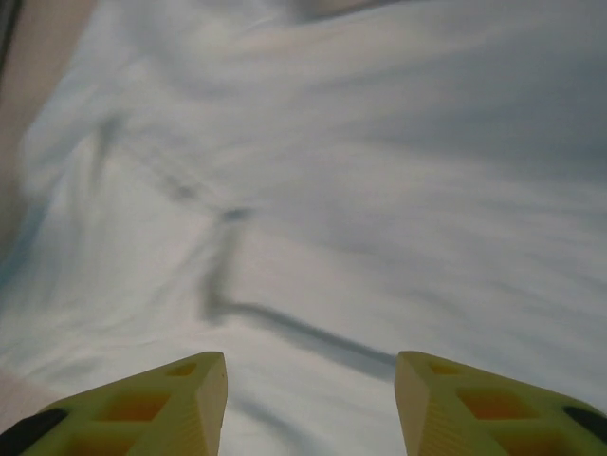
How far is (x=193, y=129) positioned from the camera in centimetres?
28.8

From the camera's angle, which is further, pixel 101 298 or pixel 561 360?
pixel 101 298

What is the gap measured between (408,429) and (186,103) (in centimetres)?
28.0

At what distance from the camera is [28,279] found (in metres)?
0.35

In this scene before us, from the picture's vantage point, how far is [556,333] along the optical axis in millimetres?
189

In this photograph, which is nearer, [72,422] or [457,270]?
[72,422]

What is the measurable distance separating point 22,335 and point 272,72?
12.91 inches

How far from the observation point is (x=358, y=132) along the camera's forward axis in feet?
0.78

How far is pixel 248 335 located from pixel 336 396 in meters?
0.07

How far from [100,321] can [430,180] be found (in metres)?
0.28

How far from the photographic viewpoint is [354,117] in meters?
0.24

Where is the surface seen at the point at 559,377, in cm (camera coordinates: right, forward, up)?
(12.9, 18.7, -7.4)

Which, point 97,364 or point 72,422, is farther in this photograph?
point 97,364

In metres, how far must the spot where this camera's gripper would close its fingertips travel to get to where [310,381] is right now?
0.15

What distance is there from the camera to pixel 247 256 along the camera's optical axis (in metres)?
0.26

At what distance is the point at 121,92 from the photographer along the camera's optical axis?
0.32 m

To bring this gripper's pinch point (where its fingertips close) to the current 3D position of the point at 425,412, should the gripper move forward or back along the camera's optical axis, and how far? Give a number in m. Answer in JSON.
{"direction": "back", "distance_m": 0.021}

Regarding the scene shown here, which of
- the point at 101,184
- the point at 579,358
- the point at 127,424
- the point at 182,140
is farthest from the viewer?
the point at 101,184

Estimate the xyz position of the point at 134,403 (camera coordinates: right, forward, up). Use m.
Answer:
(-0.034, 0.072, -0.034)

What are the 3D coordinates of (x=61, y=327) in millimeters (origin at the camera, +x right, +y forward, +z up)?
(-215, 324, -84)

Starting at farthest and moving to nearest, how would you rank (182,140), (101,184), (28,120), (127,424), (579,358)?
(28,120) → (101,184) → (182,140) → (579,358) → (127,424)

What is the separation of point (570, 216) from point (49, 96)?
0.44 m

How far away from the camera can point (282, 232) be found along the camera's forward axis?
0.25 metres

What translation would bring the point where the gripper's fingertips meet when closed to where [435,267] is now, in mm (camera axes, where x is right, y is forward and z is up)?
(74, 120, 14)

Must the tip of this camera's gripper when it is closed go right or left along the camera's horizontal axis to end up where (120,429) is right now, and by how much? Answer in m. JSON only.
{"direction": "left", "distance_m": 0.031}

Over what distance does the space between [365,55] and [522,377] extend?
210mm

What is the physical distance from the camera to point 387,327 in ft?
0.72
